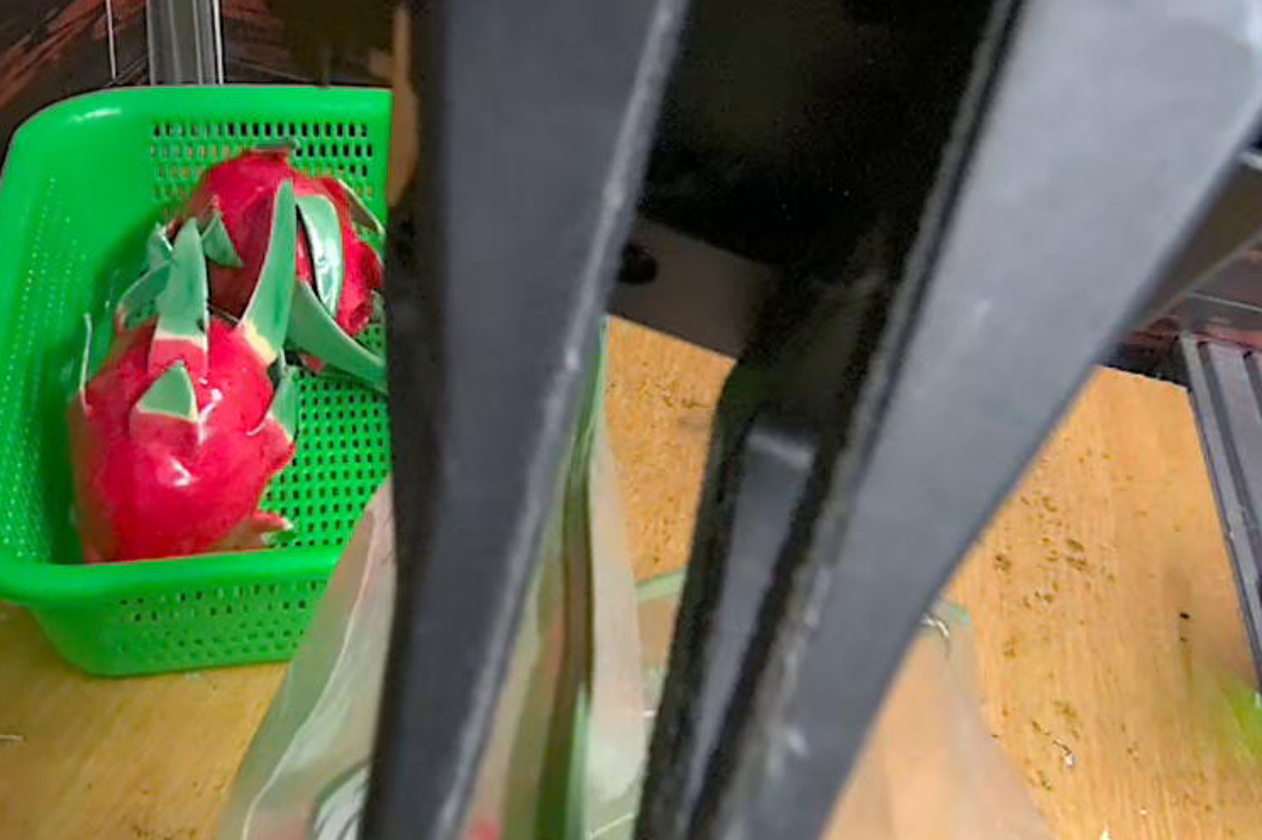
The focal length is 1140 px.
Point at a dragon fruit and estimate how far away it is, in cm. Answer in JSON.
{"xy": [185, 398], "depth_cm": 47.8}
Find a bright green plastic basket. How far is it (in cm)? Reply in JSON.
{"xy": [107, 160], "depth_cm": 65.6}
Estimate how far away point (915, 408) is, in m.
0.082
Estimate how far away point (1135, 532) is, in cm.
62.5
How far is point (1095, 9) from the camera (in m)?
0.081
